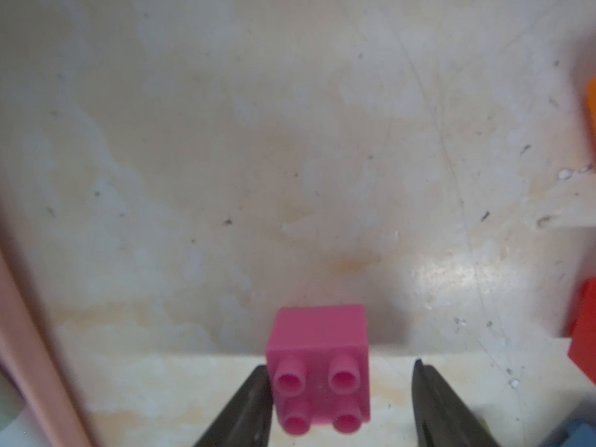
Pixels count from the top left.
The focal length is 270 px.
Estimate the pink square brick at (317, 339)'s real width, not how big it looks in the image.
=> My estimate is 3.0 cm.
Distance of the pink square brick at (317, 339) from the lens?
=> Close to 8.1 cm.
